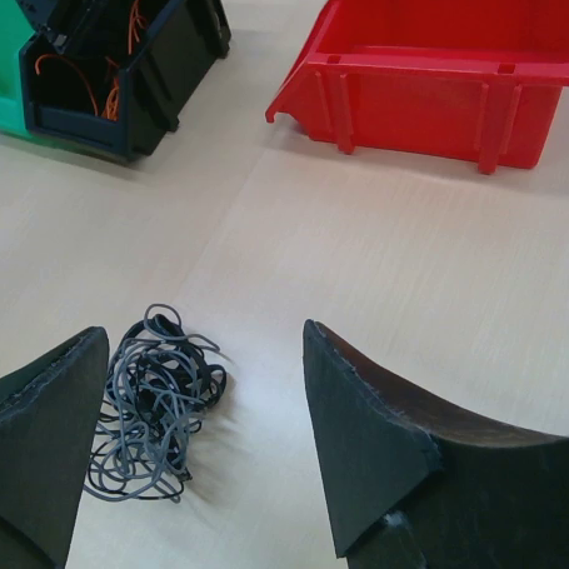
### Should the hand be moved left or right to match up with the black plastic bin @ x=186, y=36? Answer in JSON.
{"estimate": "left"}

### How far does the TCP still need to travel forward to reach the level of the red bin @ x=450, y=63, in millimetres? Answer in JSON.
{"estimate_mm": 163}

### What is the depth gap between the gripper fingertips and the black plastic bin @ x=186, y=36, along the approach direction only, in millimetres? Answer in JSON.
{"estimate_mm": 323}

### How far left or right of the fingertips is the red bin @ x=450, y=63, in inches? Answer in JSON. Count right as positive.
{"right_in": 4.9}

